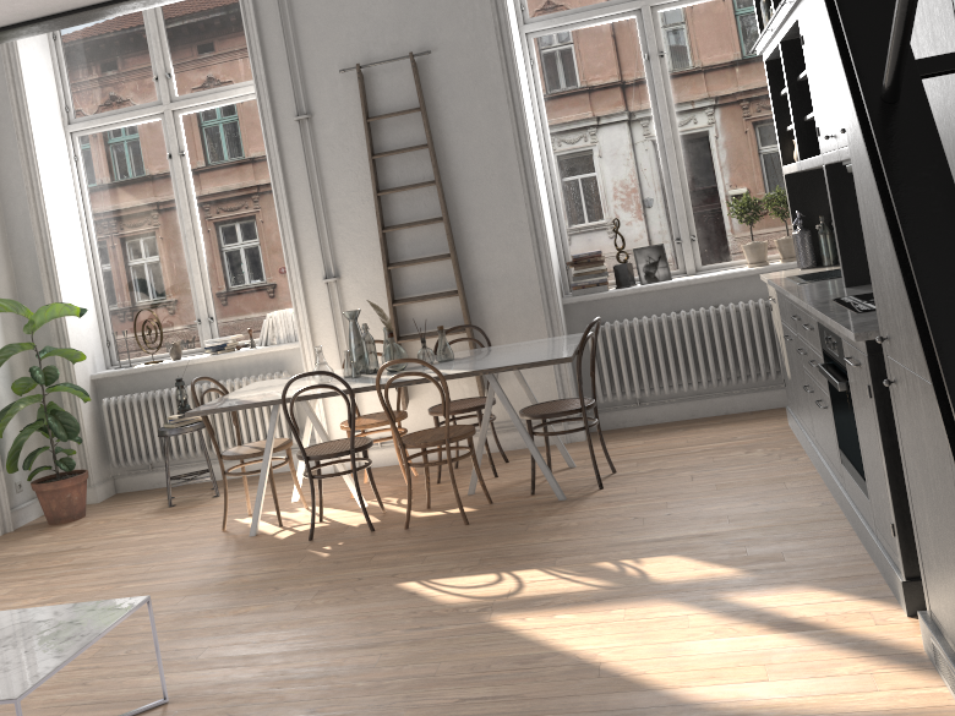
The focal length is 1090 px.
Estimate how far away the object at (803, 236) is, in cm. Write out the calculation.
Edges: (800, 211), (806, 269)
True size ≈ 35.1 cm
Apparent size = √((806 - 800)² + (269 - 211)²) = 58 px
Distance = focal length × true size / apparent size = 1090 × 35.1 / 58 = 659.6 cm
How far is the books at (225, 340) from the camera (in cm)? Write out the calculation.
Edges: (204, 344), (242, 337)
True size ≈ 29.6 cm
Apparent size = √((242 - 204)² + (344 - 337)²) = 39 px
Distance = focal length × true size / apparent size = 1090 × 29.6 / 39 = 827.3 cm
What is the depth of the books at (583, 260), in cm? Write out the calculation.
Edges: (567, 263), (604, 259)
True size ≈ 26.3 cm
Apparent size = √((604 - 567)² + (263 - 259)²) = 37 px
Distance = focal length × true size / apparent size = 1090 × 26.3 / 37 = 774.8 cm
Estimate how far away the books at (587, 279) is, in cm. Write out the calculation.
Edges: (571, 281), (608, 276)
True size ≈ 25.6 cm
Apparent size = √((608 - 571)² + (281 - 276)²) = 37 px
Distance = focal length × true size / apparent size = 1090 × 25.6 / 37 = 754.2 cm
